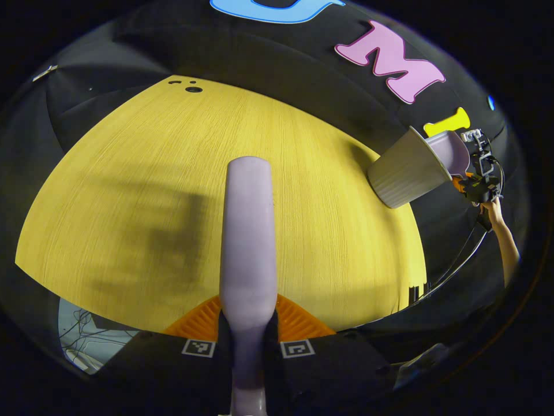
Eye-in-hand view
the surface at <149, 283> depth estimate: 16 centimeters
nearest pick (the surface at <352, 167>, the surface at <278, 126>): the surface at <278, 126>
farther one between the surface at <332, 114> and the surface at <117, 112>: the surface at <332, 114>
